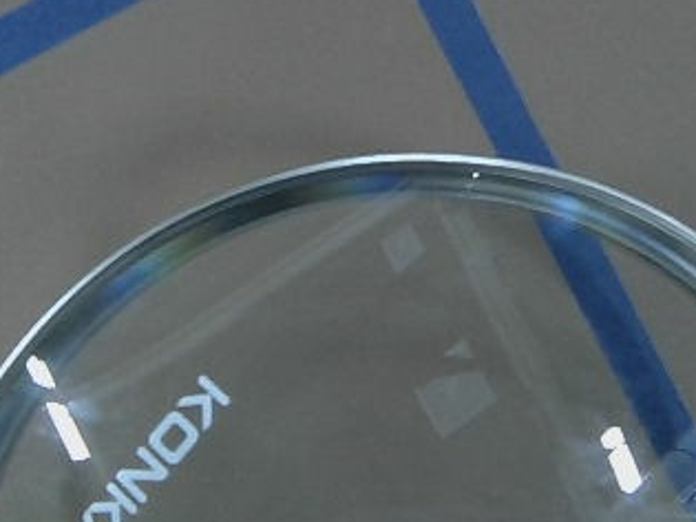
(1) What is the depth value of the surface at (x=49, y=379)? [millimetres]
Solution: 207 mm.
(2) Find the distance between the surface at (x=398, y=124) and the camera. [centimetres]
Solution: 20.8 cm.
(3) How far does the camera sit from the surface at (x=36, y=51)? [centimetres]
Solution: 20.3 cm.
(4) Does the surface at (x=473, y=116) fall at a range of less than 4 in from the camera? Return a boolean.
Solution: False
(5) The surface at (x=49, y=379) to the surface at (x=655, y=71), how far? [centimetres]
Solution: 13.7 cm.
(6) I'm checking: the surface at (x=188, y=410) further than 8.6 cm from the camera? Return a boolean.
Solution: True
